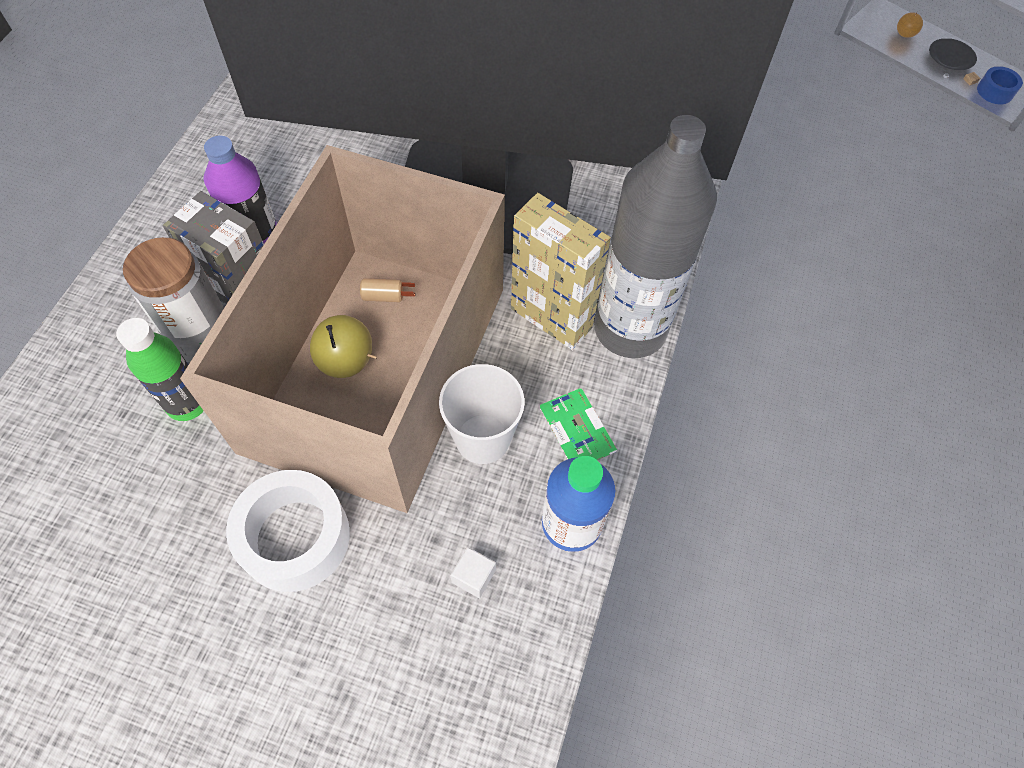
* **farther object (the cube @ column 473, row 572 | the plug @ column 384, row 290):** plug
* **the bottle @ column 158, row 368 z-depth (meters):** 0.772
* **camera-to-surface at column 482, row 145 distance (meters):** 0.936
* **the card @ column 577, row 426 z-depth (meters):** 0.870
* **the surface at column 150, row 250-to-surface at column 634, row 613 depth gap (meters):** 0.805
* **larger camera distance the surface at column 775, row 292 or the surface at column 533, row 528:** surface at column 775, row 292
